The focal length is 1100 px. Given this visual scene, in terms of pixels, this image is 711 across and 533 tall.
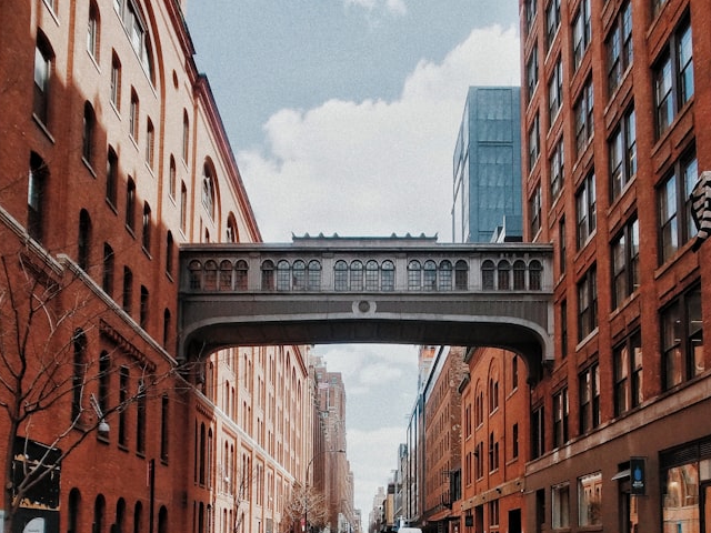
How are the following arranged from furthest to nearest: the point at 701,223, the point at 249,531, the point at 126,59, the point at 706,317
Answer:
the point at 249,531, the point at 126,59, the point at 706,317, the point at 701,223

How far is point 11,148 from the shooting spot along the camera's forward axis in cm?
2444

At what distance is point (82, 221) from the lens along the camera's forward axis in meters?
31.3

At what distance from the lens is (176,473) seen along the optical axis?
148ft

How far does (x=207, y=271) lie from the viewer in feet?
152

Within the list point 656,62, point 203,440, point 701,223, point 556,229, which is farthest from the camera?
point 203,440

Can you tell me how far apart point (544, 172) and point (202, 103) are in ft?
52.6

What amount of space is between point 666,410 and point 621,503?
6091 millimetres

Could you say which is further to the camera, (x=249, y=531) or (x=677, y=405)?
(x=249, y=531)

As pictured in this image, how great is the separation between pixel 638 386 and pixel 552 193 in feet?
52.4

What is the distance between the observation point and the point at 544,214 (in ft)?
151

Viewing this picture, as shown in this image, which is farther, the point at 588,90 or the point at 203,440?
the point at 203,440

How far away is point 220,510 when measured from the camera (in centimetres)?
5865

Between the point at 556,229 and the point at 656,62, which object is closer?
the point at 656,62

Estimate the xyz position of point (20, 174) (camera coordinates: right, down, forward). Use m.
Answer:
(-7.73, -2.11, 25.19)

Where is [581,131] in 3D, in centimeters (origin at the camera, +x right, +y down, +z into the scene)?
(794, -474, 3848)

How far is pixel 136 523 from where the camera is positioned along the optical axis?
126ft

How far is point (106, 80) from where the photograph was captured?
3322cm

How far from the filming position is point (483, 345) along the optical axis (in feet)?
164

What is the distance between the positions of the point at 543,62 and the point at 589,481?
18.7 m

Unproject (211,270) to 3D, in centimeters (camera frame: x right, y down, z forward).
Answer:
(-608, 16, 4631)

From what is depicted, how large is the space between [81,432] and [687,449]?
1518cm

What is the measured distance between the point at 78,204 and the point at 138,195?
8178 millimetres
